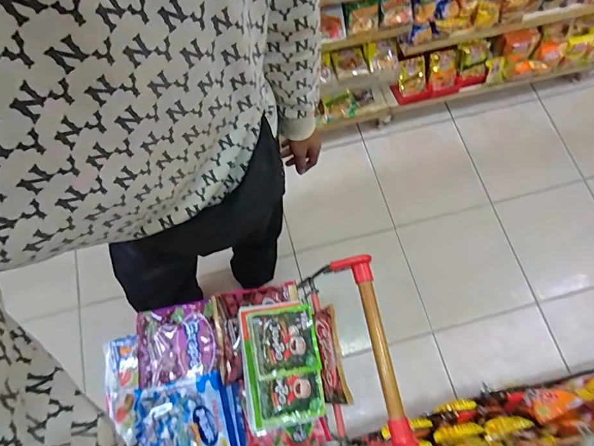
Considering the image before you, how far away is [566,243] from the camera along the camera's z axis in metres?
1.473

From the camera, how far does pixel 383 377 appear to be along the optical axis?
0.675m

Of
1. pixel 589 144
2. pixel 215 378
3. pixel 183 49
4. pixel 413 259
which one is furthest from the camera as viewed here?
pixel 589 144

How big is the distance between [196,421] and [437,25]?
1195mm

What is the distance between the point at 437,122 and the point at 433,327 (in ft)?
2.792

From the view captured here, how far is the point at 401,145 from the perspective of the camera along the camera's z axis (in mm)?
1586

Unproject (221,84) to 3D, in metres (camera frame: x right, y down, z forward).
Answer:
(-0.070, -0.128, 0.351)

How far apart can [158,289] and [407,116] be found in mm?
1248

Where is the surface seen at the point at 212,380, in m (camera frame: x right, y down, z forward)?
(-0.154, 0.288, 0.697)

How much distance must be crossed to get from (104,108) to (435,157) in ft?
4.921

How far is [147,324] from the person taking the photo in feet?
2.458

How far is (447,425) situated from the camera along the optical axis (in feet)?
3.333

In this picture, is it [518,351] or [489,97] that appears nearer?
[518,351]

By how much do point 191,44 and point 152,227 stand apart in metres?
0.248

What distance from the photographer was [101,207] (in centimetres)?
30.1

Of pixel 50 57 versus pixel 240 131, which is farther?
pixel 240 131

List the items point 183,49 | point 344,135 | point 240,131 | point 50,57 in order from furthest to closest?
point 344,135, point 240,131, point 183,49, point 50,57

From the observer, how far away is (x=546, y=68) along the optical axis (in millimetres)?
1398

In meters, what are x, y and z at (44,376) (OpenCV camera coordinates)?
(-0.195, 0.119, 0.294)

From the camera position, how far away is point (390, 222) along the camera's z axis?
1476 millimetres

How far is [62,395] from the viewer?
0.289m

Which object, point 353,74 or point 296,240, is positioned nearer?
point 353,74

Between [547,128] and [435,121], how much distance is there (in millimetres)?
480
